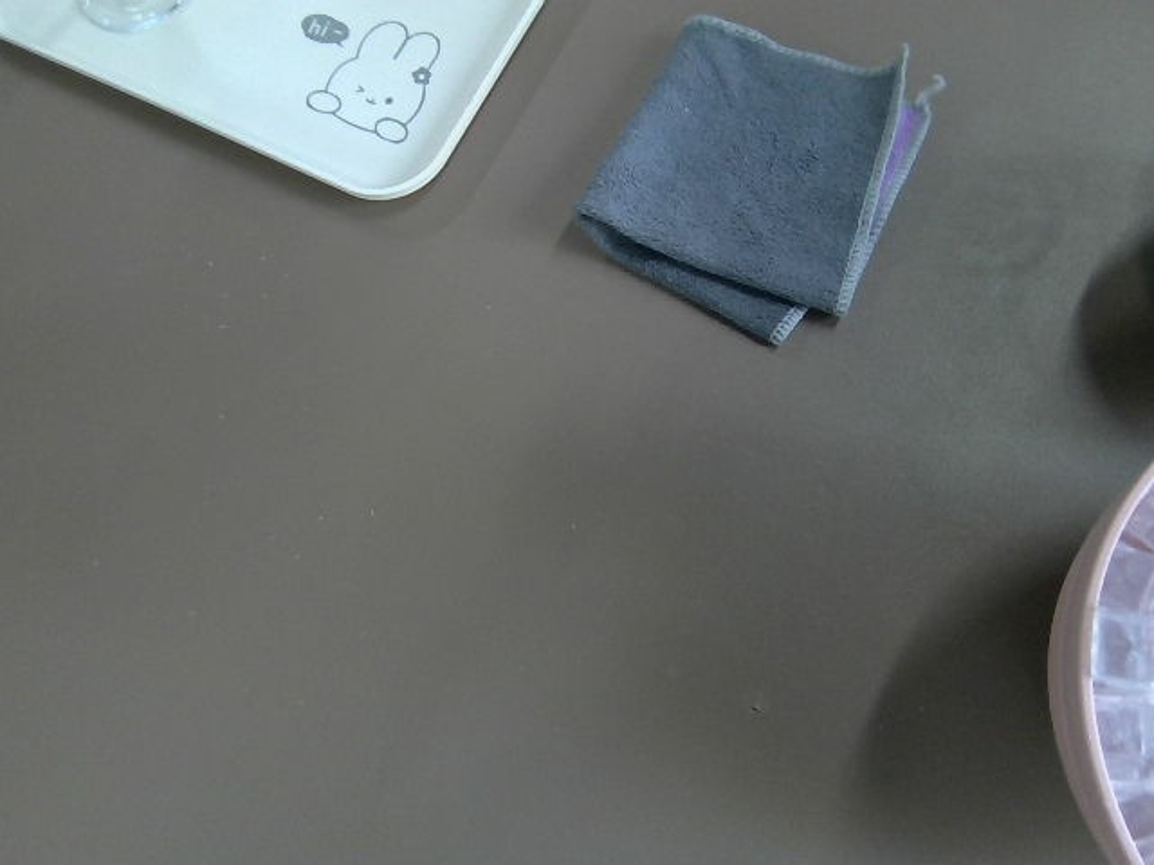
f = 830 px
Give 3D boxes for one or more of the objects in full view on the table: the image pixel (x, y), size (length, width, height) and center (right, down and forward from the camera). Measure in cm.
1. gray microfiber cloth: [756, 181], [13.9, 12.1, 2.2], [8.2, -11.9, 37.5] cm

